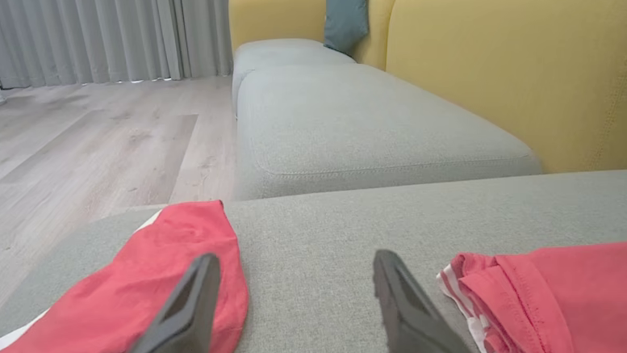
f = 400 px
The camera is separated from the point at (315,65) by 1.66 m.
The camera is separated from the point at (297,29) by 2.77 m.
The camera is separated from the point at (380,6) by 1.76 m.
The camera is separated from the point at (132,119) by 2.36 m.
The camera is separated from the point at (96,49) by 3.47 m.
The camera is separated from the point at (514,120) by 0.90 m.
